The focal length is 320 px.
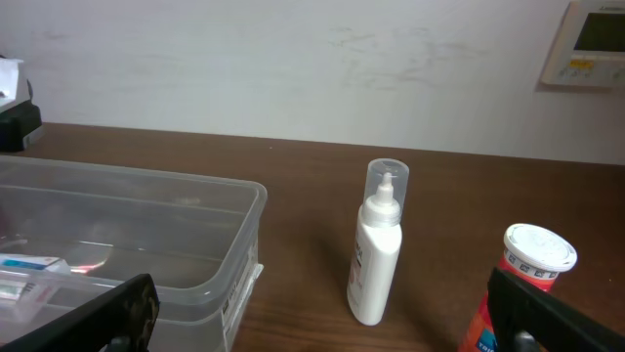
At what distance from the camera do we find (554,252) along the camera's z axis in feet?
0.549

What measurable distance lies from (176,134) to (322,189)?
0.344 m

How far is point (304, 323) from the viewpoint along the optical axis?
0.276 meters

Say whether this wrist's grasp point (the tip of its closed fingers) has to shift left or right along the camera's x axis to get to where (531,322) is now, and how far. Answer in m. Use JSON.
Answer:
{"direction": "right", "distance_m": 0.050}

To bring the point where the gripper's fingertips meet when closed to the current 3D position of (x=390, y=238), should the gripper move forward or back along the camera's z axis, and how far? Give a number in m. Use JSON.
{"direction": "forward", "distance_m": 0.140}

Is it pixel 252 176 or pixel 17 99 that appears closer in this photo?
pixel 17 99

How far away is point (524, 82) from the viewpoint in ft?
1.789

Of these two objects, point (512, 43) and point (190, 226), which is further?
point (512, 43)

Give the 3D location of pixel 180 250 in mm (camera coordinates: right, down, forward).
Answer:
(-138, 81, 336)

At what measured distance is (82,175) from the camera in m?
0.300

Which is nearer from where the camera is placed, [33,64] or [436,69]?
[436,69]

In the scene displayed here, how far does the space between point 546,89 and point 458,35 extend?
0.188 m

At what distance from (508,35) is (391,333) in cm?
50.5

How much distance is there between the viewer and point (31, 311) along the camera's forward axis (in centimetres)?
20.8

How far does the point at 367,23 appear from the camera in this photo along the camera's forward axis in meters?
0.524

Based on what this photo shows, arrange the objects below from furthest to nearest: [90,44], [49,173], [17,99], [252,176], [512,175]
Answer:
1. [90,44]
2. [512,175]
3. [252,176]
4. [49,173]
5. [17,99]

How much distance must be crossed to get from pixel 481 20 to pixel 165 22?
532mm

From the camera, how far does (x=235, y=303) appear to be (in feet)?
0.815

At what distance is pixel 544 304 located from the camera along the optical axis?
0.068m

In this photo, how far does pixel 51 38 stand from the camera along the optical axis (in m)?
0.585

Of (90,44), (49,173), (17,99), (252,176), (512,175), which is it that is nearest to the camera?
(17,99)

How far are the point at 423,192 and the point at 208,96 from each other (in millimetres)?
429

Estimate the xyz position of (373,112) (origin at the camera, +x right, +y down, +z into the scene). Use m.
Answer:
(0.120, -0.117, 0.597)

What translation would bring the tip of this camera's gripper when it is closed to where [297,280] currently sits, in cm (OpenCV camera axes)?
(-1.2, 7.1, 22.5)

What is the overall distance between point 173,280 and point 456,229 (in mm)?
338

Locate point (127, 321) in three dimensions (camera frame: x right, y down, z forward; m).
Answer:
(-0.044, 0.035, 0.075)

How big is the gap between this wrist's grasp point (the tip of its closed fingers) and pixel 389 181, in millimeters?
153
